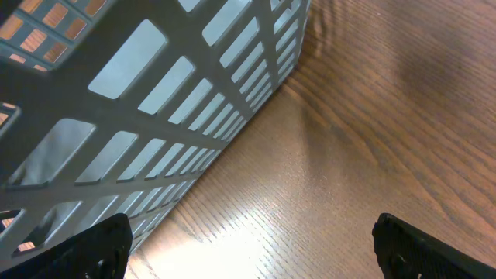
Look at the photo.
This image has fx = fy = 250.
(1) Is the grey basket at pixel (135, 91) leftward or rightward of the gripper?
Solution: Left
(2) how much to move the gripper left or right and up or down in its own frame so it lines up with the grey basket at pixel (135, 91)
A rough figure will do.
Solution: 0.04 m to the left, then 0.05 m up
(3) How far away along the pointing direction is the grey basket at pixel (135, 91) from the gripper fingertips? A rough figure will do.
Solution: 0.02 m
